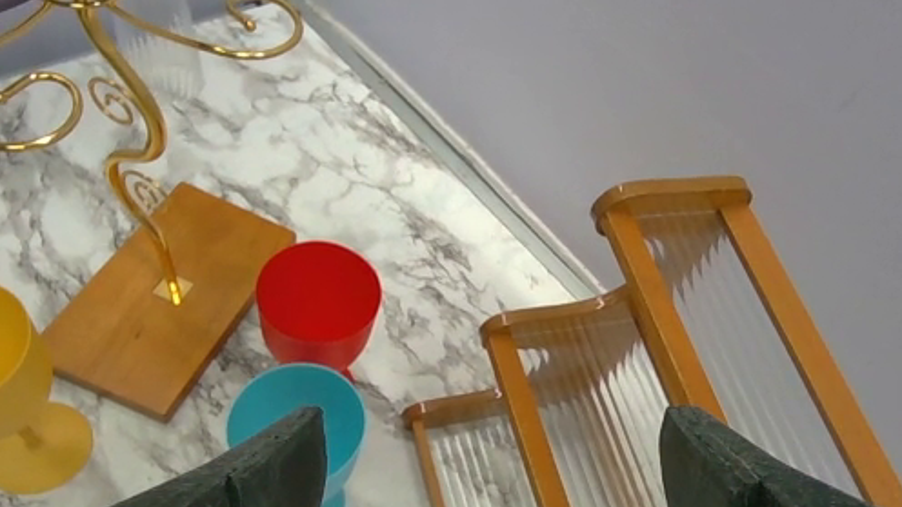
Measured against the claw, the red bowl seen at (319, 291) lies left.
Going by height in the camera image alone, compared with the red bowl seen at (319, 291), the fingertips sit lower.
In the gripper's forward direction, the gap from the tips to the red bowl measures 27 cm.
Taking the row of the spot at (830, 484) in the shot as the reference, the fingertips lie above it.
